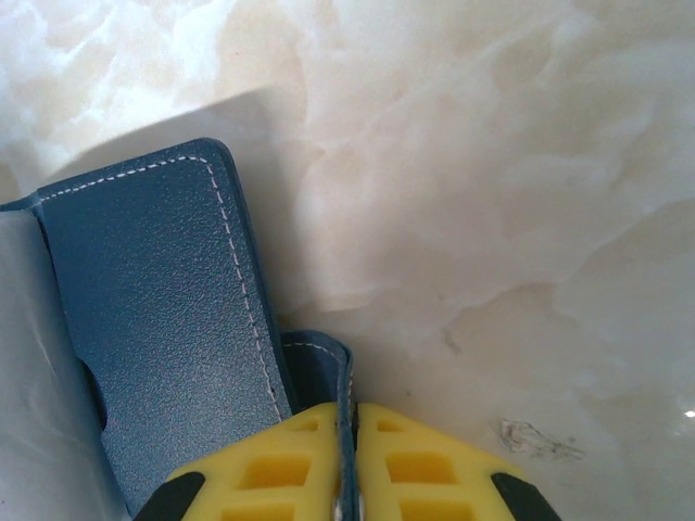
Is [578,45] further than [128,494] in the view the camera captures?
No

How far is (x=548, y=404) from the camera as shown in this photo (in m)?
0.078

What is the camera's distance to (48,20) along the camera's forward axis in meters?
0.103

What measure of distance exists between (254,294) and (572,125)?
6.2 centimetres

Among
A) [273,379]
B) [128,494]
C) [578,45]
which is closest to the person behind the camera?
[578,45]

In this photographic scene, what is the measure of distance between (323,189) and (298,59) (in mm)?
25

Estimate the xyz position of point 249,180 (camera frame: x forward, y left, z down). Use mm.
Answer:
(92, 21, -18)

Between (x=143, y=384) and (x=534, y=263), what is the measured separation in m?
0.088

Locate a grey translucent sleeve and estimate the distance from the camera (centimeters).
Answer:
(27,358), 9.7 centimeters

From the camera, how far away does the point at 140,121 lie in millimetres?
99

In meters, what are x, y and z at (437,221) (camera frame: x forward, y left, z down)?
(0.078, -0.016, -0.008)

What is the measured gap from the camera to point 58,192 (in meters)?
0.095

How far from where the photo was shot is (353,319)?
9.0 centimetres

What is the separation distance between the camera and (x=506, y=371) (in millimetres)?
79

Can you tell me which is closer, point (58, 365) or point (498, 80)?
point (498, 80)

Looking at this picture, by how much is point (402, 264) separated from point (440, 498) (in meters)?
0.041

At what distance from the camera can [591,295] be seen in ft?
0.233

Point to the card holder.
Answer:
(158,315)

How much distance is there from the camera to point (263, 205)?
9.2 cm
